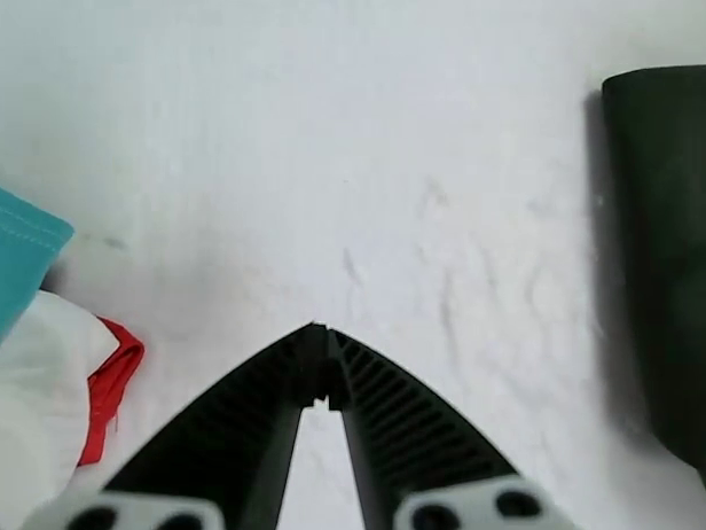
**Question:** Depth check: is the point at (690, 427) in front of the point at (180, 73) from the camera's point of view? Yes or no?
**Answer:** yes

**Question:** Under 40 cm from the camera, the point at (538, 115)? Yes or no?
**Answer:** yes

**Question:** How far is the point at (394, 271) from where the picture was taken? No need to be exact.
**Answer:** 20 cm

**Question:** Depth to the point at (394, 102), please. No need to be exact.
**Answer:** 22 cm

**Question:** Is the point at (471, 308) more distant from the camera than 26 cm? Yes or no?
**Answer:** no

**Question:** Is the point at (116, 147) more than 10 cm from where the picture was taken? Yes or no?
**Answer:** yes

